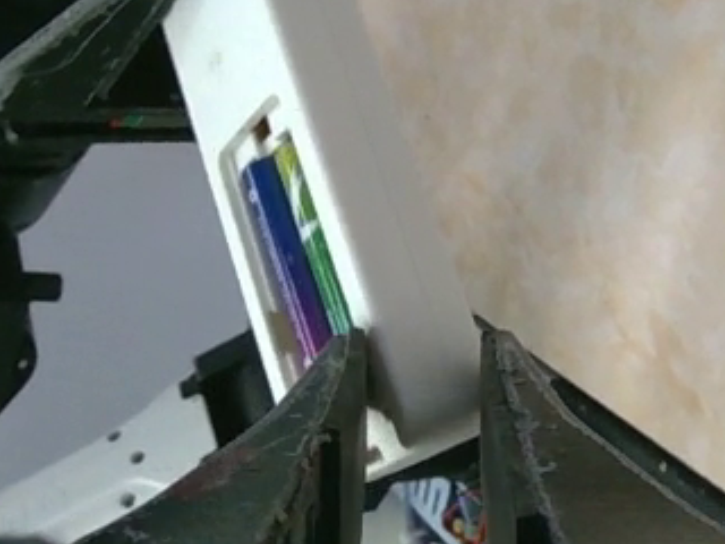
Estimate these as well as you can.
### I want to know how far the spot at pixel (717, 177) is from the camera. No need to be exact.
roughly 40 cm

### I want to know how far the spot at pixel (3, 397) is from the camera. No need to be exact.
roughly 34 cm

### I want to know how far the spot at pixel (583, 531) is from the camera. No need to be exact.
roughly 8 cm

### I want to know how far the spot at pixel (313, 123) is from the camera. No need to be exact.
roughly 15 cm

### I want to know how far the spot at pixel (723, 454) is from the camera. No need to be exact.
roughly 40 cm

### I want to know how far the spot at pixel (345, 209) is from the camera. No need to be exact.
roughly 15 cm

